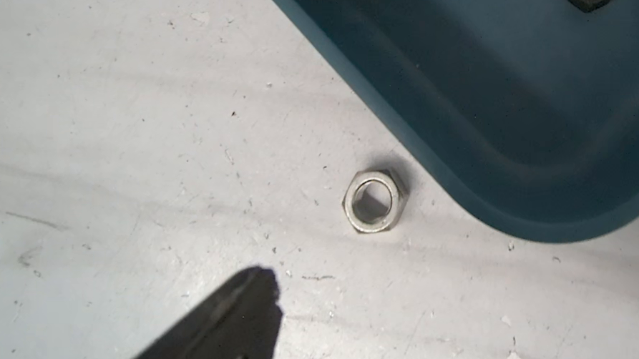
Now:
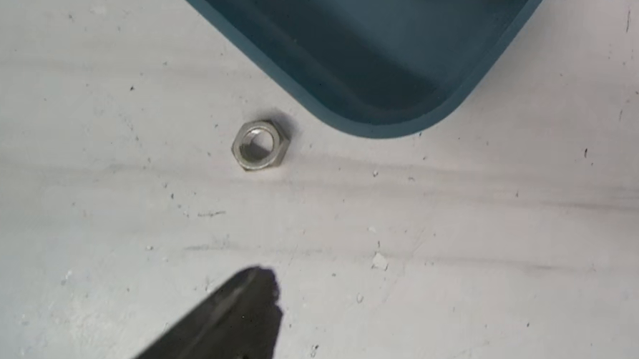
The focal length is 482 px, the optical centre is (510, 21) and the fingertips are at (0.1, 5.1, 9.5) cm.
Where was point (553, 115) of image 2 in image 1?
out of view
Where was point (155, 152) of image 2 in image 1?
[257, 194]
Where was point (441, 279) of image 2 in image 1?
out of view
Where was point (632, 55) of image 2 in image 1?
out of view
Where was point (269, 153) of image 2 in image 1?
[387, 211]
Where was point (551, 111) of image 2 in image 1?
out of view
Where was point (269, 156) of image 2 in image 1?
[387, 215]
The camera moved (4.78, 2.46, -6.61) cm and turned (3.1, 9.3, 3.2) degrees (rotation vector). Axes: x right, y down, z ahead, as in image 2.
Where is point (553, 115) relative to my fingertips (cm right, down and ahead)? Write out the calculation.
Same point in image 1: out of view, so can't triangulate
Depth ≈ 29.3 cm
Right of the camera ≈ 2.6 cm
Down from the camera ≈ 5.3 cm
From the fingertips = (right, down, depth) − fingertips = (2.6, 5.3, 29.3) − (0.1, 5.1, 9.5) = (2.5, 0.2, 19.8) cm
Would closing now pinch that exact spot? no
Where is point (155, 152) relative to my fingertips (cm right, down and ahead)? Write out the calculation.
Same point in image 1: (257, 194)
Lens distortion: small
With the camera's turn undone = (257, 194) rotated by (-3.1, -9.3, -3.2) degrees = (152, 263)
Disparity in y = 263 − 152 = 111 px
Pixels from centre = 263 − 21 = 242 px
Depth = (focal length × move down − pixels from centre × move ahead) ÷ disparity = (482 × 2.46 − 242 × (-6.61)) ÷ 111 = (1185.72 − (-1599.62)) ÷ 111 = 2785.34 ÷ 111 = 25.1 cm
Right of the camera ≈ -18.5 cm
Down from the camera ≈ 6.4 cm
From the fingertips = (right, down, depth) − fingertips = (-18.5, 6.4, 25.1) − (0.1, 5.1, 9.5) = (-18.6, 1.3, 15.6) cm
Would closing now pinch that exact spot? no
